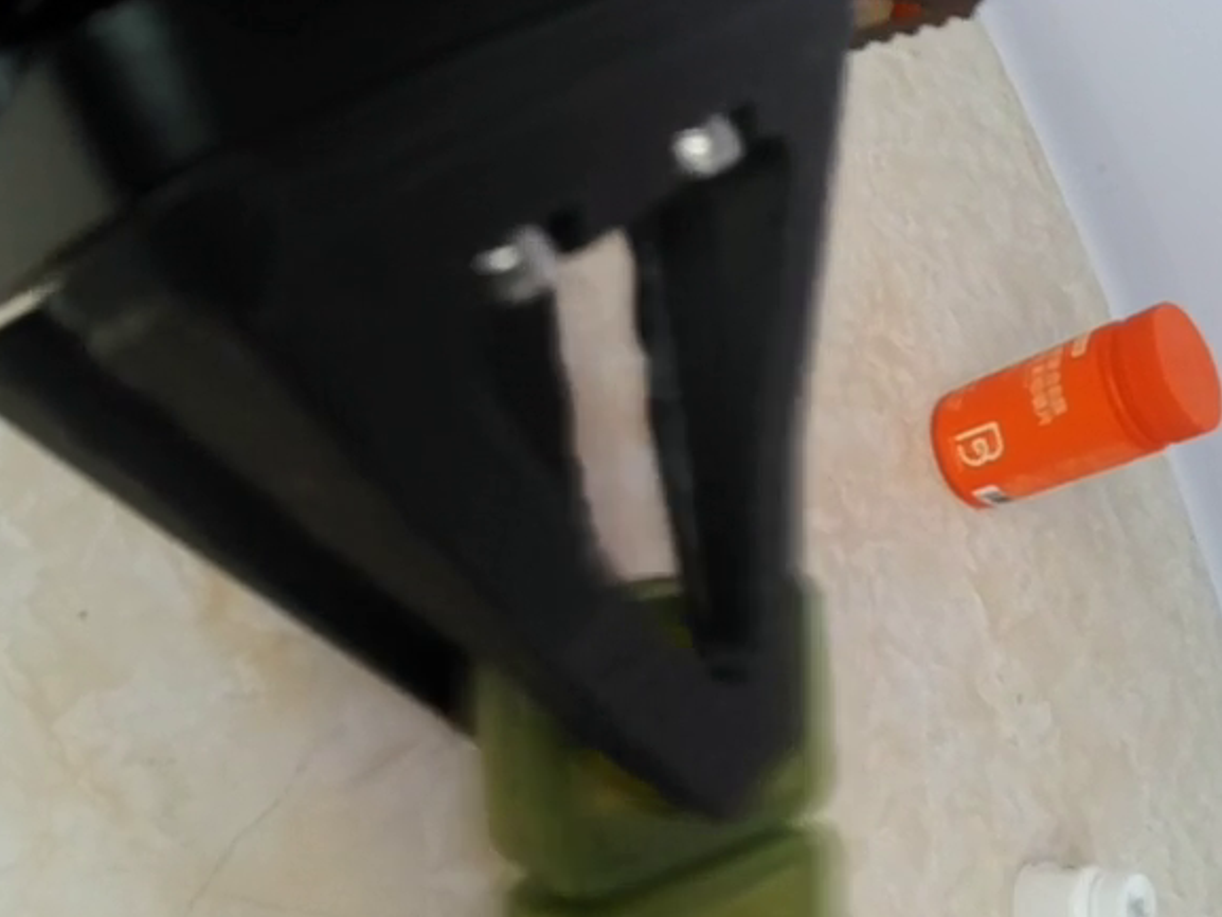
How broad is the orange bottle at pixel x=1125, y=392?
around 4.9 cm
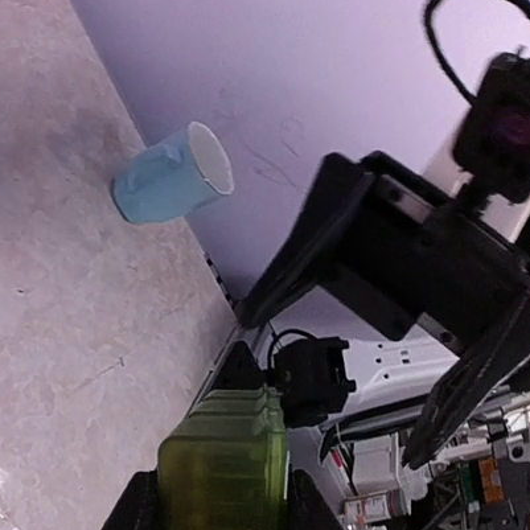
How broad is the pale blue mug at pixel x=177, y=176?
around 7.6 cm
